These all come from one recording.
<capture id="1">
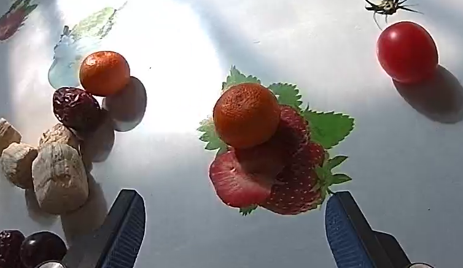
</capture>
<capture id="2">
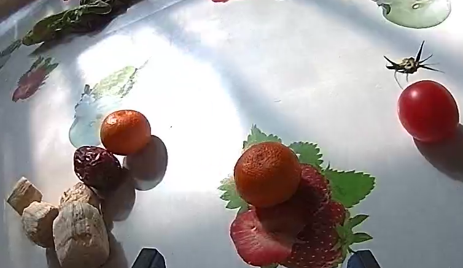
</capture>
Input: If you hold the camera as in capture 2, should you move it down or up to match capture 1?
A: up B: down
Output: B
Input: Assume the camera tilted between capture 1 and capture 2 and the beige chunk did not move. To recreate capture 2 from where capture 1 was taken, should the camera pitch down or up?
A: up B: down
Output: A
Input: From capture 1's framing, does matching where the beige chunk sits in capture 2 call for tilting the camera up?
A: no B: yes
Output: B
